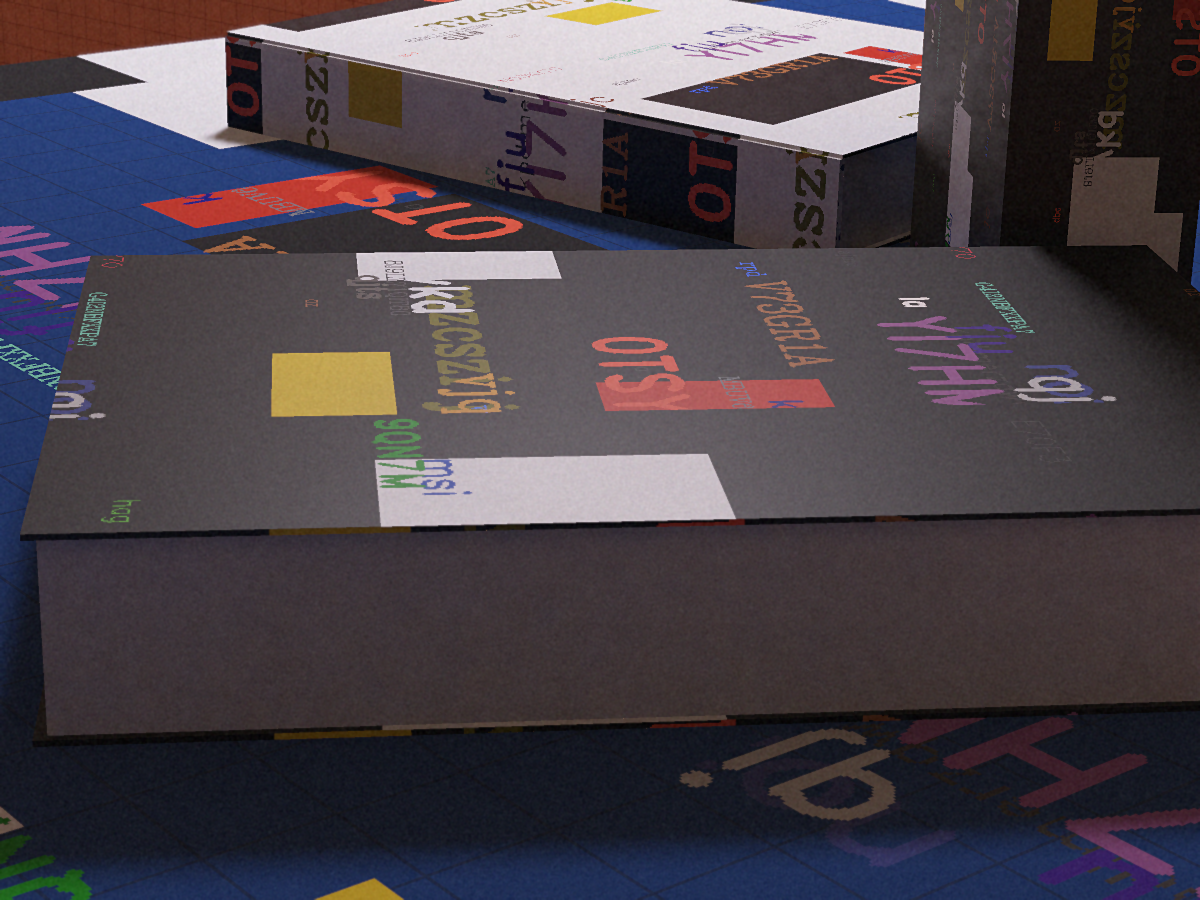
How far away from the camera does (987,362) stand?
44.1cm

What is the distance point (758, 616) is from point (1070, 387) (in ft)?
0.270

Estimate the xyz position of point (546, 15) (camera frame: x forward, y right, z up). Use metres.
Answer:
(0.755, -0.016, 0.126)

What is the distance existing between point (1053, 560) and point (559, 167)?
300mm

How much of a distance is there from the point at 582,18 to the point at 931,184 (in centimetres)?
18.5

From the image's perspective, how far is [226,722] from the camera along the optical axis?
0.375 metres

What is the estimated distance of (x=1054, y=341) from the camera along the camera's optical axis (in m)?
0.453

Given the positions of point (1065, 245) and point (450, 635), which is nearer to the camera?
point (450, 635)

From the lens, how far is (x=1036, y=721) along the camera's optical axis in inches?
15.20

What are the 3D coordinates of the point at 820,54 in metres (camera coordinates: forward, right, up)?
(0.711, 0.060, 0.108)

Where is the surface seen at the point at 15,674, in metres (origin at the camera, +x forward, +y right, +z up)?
(0.394, -0.089, -0.034)

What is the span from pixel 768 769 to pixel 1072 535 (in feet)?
0.186

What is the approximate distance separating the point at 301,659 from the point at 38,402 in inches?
6.20

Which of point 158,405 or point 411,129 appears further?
point 411,129

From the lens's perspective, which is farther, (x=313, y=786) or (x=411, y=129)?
(x=411, y=129)

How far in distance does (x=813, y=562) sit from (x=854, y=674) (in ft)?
0.064

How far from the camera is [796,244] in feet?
2.024

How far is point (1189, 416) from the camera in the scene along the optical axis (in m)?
0.417

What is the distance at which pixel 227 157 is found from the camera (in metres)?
0.698

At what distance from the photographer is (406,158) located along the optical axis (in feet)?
2.265

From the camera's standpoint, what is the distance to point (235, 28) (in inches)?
186.38

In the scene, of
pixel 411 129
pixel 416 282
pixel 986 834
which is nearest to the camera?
pixel 986 834

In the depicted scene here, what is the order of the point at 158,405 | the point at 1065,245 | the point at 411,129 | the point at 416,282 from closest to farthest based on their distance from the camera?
the point at 158,405 < the point at 416,282 < the point at 1065,245 < the point at 411,129
